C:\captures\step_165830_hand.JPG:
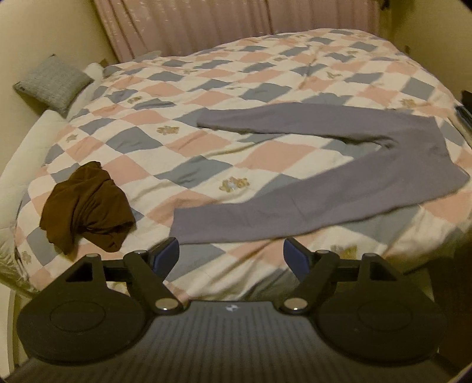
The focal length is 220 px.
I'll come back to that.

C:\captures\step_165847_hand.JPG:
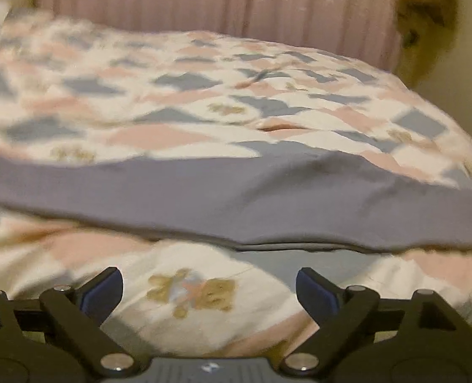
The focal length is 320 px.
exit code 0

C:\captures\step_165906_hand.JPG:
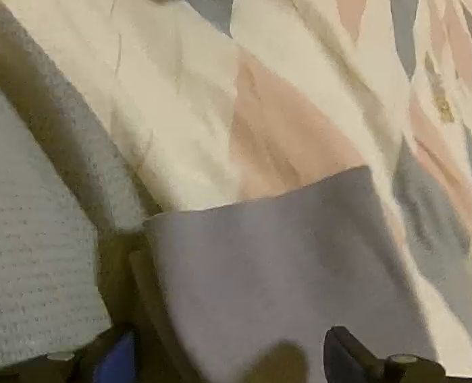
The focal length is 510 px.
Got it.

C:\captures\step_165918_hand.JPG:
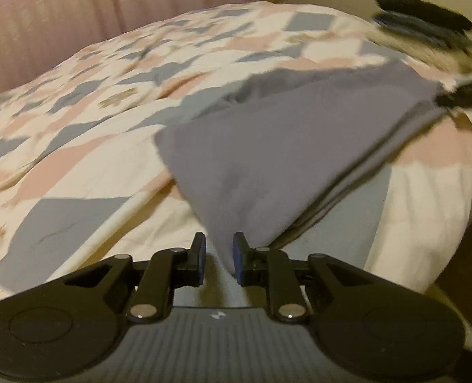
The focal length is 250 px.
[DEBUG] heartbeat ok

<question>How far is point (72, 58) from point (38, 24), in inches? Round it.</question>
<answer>31</answer>
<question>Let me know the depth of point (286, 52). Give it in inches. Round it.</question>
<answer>20</answer>
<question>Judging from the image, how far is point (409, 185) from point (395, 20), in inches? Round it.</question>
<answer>22</answer>
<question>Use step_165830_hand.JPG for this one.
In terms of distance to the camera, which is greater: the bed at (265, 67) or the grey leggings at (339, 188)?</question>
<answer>bed</answer>
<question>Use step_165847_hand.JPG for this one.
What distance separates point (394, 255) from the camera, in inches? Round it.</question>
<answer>15</answer>
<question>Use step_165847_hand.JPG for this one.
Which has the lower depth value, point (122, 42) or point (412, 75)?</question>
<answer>point (122, 42)</answer>
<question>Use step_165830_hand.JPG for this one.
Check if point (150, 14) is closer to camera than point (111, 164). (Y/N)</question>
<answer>N</answer>
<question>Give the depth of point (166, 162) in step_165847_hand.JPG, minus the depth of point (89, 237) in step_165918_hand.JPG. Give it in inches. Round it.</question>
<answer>10</answer>
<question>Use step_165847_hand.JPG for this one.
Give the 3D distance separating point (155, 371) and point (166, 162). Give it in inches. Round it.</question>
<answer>17</answer>
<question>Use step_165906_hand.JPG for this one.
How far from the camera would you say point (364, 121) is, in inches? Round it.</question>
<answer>12</answer>
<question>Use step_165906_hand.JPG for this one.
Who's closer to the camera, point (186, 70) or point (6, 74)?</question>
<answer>point (6, 74)</answer>
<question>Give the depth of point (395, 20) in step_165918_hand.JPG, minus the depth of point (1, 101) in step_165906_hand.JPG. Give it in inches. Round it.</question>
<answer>12</answer>
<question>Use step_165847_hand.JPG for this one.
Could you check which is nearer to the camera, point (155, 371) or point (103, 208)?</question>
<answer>point (155, 371)</answer>
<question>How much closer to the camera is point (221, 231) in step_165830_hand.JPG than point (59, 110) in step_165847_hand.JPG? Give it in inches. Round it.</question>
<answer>4</answer>
